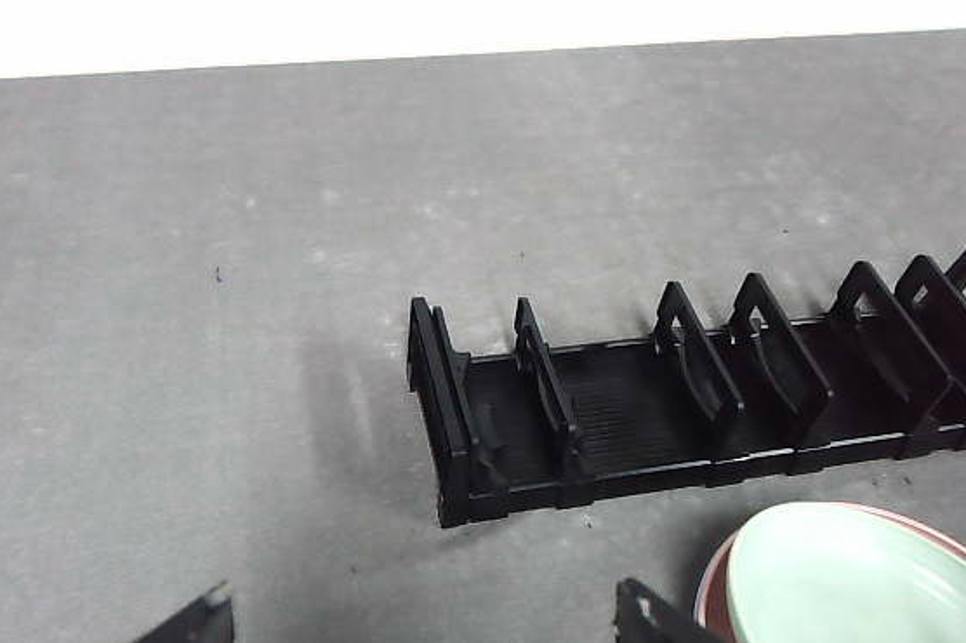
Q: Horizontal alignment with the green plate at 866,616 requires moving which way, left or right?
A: Right.
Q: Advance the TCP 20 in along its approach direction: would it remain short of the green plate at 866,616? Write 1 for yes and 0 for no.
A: 0
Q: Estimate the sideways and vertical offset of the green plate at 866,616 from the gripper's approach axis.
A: 9.7 in to the right, 7.5 in down.
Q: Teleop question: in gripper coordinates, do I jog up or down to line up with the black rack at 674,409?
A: Down.
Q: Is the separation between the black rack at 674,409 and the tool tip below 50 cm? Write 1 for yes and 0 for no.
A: 1
